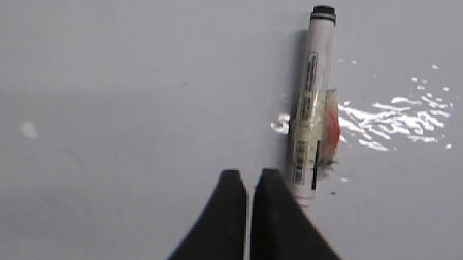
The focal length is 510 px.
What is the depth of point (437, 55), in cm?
31.9
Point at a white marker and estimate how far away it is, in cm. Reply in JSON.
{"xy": [307, 124], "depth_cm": 28.9}
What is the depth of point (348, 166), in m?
0.310
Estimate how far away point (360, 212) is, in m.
0.308
